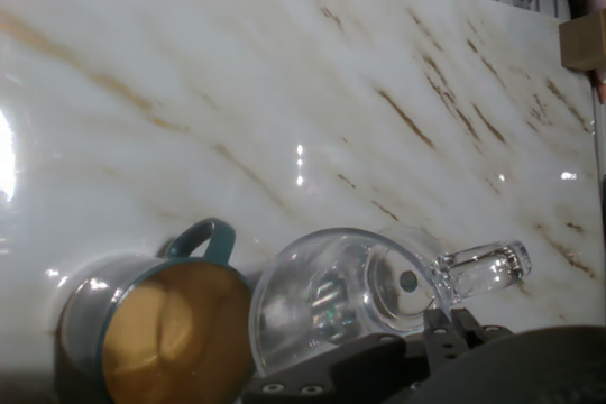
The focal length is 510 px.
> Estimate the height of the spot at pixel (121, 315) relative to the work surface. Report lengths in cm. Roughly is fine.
Approx. 10 centimeters
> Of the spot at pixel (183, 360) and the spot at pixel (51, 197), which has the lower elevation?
The spot at pixel (51, 197)
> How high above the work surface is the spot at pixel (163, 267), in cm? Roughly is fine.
Approx. 10 centimeters
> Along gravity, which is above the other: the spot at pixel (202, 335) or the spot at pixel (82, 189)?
The spot at pixel (202, 335)
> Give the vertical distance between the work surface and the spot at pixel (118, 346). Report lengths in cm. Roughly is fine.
Approx. 10 centimeters
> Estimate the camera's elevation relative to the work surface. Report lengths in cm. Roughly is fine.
Approx. 36 centimeters
